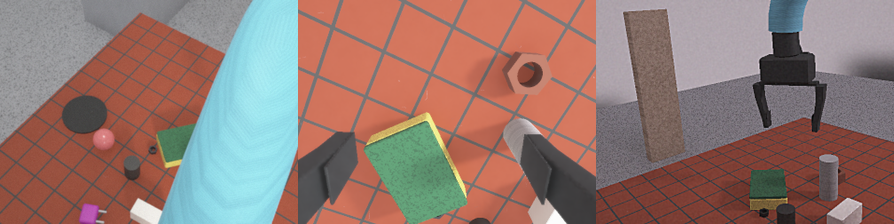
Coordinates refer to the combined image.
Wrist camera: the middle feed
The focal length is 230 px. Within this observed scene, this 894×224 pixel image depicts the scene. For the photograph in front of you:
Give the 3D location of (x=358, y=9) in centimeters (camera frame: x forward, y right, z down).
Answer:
(21.4, -8.1, -9.5)

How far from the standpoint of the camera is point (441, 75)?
0.238 m

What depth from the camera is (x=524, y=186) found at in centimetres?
29.0

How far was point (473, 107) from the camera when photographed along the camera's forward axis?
0.251 meters

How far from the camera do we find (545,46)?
0.232 m

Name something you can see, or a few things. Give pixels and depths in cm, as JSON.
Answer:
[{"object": "sponge", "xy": [417, 169], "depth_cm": 24.0}, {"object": "nut", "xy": [537, 77], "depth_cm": 23.1}]

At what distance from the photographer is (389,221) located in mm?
299

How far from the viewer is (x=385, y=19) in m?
0.217

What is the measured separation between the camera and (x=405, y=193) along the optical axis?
250 millimetres

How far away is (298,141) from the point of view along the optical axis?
0.844 feet
